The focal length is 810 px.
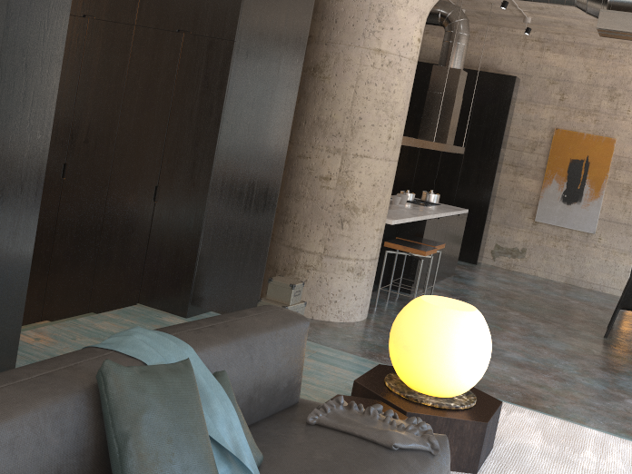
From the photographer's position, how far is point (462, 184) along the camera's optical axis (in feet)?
42.0

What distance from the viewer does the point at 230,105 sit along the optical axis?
489 cm

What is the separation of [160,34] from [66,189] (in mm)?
1209

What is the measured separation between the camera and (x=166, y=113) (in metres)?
4.98

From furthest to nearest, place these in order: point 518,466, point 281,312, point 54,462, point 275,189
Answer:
point 275,189 → point 518,466 → point 281,312 → point 54,462

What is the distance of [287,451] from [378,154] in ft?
16.9

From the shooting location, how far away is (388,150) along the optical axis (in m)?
7.39

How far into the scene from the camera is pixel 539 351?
7.83 meters

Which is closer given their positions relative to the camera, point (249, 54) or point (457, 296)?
point (249, 54)

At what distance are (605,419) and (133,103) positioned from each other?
13.5ft

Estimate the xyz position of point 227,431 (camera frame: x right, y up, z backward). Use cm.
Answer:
(-23, -50, -211)

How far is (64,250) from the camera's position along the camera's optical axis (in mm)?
5350

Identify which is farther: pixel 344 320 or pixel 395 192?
pixel 395 192

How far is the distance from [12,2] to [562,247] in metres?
10.9

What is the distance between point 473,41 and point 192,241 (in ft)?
30.4

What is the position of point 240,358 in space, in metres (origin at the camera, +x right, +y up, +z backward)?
(-0.23, -0.36, -2.43)

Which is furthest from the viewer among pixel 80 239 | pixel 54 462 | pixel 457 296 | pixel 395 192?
pixel 395 192

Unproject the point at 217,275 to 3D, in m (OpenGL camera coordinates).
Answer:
(-0.64, -0.25, -5.25)

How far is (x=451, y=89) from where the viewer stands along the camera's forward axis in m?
10.4

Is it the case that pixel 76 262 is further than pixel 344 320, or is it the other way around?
pixel 344 320

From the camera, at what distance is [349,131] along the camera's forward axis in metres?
7.19

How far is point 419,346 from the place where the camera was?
3482mm

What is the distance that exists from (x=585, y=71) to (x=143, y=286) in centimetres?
938
